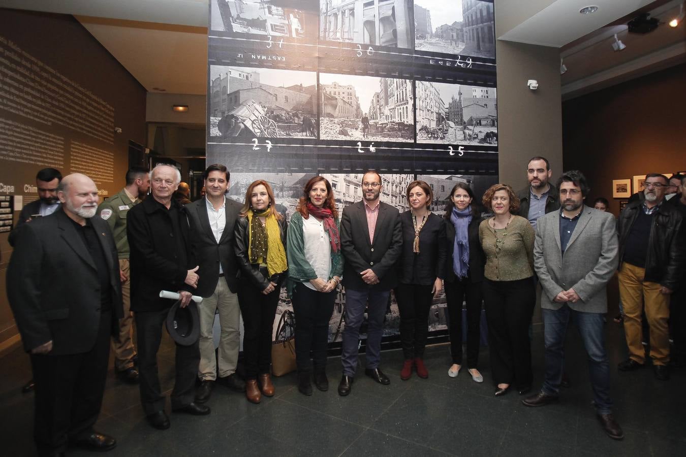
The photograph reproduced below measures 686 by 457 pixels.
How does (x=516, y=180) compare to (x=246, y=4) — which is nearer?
(x=246, y=4)

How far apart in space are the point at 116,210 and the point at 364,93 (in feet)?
8.75

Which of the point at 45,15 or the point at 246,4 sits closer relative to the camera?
the point at 246,4

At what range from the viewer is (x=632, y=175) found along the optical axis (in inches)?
284

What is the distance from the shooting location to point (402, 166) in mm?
4000

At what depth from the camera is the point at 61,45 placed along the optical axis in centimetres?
463

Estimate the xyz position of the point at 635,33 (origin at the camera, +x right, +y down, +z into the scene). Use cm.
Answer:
(456, -304, 566)

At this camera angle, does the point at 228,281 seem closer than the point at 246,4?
Yes

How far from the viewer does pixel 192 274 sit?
8.48ft

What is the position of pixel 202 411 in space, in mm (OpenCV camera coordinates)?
(-1023, 1331, 2646)

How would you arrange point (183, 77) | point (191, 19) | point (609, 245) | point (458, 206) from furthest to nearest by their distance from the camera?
1. point (183, 77)
2. point (191, 19)
3. point (458, 206)
4. point (609, 245)

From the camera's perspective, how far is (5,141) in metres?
3.63

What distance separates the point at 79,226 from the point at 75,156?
141 inches

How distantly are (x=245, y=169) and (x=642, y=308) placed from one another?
13.3ft

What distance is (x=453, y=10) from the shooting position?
417 cm

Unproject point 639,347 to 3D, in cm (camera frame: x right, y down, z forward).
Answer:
(277, 111, 339)

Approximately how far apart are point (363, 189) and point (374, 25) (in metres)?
1.99

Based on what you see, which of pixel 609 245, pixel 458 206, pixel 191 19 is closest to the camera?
pixel 609 245

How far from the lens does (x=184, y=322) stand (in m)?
2.61

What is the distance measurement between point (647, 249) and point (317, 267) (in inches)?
120

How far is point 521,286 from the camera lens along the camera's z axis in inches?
112

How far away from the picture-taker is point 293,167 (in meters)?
3.65

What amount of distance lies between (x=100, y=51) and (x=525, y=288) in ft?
22.3
